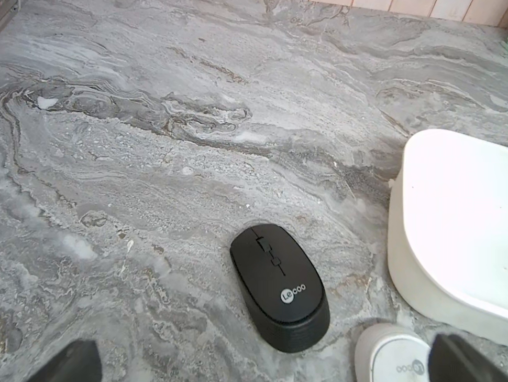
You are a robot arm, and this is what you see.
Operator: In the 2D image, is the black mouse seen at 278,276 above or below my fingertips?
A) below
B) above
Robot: B)
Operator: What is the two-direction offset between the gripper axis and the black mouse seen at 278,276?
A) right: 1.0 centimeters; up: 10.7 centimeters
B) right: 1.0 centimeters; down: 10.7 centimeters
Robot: B)
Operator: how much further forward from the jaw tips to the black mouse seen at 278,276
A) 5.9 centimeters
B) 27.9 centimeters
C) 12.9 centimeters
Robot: C)
